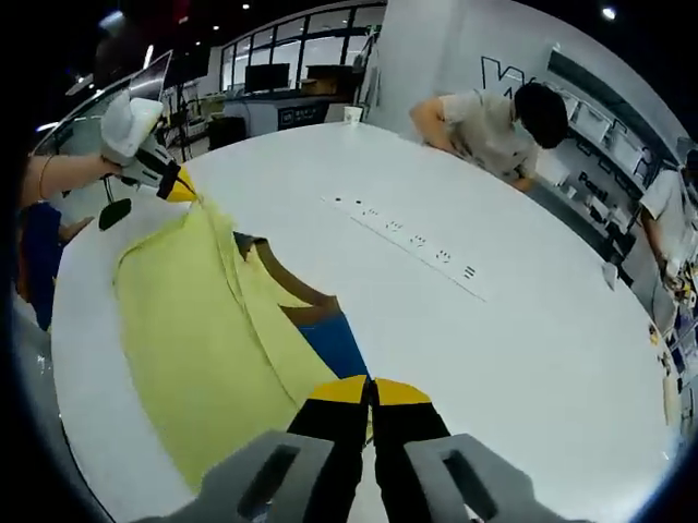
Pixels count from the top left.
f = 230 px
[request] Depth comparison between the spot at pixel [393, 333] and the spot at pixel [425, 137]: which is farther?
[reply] the spot at pixel [425, 137]
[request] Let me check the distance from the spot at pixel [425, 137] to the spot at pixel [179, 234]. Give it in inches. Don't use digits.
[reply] twenty-nine inches
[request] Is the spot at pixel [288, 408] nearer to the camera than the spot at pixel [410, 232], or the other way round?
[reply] the spot at pixel [288, 408]
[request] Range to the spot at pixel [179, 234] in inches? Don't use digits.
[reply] eleven inches
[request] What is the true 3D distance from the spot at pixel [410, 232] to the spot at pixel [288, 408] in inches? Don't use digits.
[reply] eleven inches
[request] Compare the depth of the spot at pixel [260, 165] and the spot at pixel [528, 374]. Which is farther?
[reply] the spot at pixel [260, 165]
